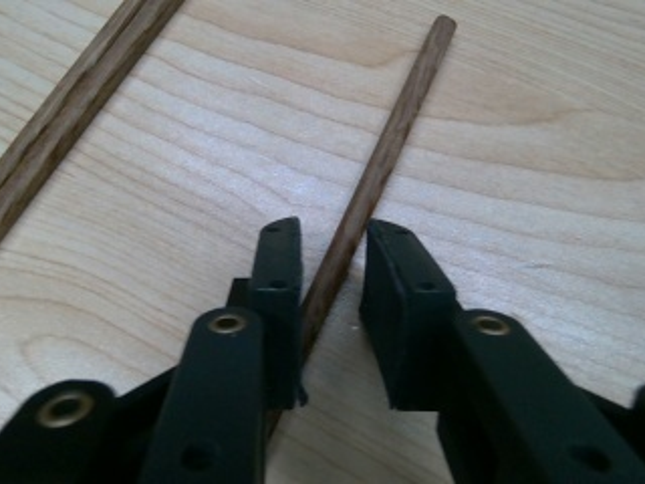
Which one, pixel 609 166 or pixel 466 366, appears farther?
pixel 609 166

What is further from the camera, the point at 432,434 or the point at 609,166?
the point at 609,166

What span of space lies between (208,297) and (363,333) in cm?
4.0

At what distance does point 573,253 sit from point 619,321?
2.0 cm

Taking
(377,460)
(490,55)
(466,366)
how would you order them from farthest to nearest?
(490,55) > (377,460) > (466,366)

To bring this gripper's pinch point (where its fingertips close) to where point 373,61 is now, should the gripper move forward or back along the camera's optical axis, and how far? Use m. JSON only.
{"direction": "forward", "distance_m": 0.027}

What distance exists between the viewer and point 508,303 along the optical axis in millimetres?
114

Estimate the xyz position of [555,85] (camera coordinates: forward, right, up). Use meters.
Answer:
(0.140, 0.072, 0.049)

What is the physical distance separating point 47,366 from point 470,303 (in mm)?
106

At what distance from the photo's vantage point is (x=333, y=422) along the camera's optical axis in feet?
0.334

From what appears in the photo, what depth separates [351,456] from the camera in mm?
100

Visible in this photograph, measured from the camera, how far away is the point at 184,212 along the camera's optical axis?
119 millimetres

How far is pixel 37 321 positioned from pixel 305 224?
7.3 cm

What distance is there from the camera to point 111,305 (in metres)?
0.109

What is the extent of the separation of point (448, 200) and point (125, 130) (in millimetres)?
96

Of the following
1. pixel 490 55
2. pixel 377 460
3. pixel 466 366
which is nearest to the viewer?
pixel 466 366

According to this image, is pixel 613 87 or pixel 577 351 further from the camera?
pixel 613 87

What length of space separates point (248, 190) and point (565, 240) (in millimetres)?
87

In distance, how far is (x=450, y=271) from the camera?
0.382 feet

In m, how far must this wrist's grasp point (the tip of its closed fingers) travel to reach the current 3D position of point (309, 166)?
0.031

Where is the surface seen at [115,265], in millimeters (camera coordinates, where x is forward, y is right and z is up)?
(113, -55, -6)

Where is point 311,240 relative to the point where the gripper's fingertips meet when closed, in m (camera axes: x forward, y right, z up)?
(0.005, -0.005, 0.007)

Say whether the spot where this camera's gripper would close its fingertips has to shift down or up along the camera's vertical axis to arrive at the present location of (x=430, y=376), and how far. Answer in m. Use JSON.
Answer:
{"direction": "down", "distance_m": 0.017}

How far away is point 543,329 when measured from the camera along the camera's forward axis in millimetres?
112

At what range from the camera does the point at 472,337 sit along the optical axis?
0.224 feet

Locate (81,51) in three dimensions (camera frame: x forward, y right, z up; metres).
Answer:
(0.137, -0.078, 0.062)

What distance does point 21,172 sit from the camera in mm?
117
